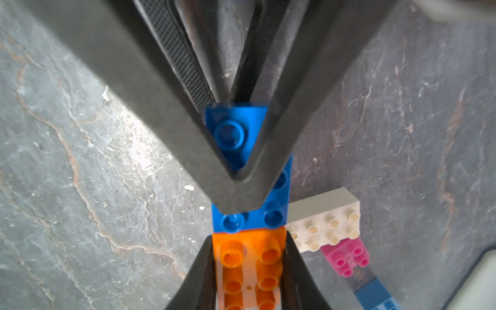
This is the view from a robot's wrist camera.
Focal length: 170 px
How far would my fingertips travel in a straight line to get to the pink brick near (346, 257) (cm)? Answer: 9.7
what's the side-to-side gap from the fingers to the white brick near (322, 214)
Report lengths in cm. Positive means left. Answer: -5.6
find the forward offset of the white brick near (322, 214) from the fingertips along the gripper's axis
Report lengths in cm. Answer: 3.1
